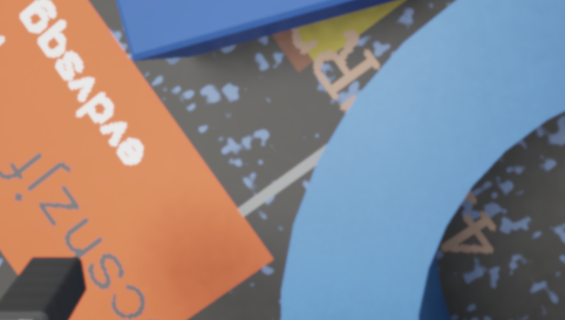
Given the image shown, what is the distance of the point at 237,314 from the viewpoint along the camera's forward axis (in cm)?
16.4

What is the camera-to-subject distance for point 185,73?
0.520 feet

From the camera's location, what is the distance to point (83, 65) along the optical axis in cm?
16.4

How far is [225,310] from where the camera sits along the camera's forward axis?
6.49 inches

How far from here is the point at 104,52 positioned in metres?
0.162

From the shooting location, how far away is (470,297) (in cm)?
15.0

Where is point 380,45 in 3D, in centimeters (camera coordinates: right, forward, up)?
(2.0, 14.7, 2.3)

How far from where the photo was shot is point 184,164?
0.531 feet

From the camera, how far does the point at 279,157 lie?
0.156 m

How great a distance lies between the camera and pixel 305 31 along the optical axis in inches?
5.92

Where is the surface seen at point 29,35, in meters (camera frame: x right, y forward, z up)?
(-0.054, 0.166, 0.027)

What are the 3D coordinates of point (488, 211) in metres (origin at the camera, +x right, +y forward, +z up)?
(0.041, 0.147, -0.010)
